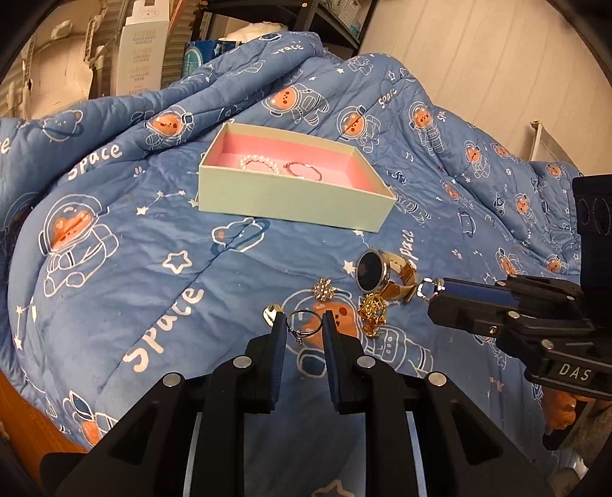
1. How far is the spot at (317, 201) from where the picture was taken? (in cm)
It's roughly 22.0cm from the lens.
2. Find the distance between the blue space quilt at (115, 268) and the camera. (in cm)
12.9cm.
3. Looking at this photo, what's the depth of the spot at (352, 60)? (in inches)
Its depth is about 13.1in.
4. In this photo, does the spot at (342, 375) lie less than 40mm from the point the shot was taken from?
no
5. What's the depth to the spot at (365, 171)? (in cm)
Approximately 29.6cm.
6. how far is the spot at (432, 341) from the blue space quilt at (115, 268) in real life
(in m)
About 0.261m, straight-line.
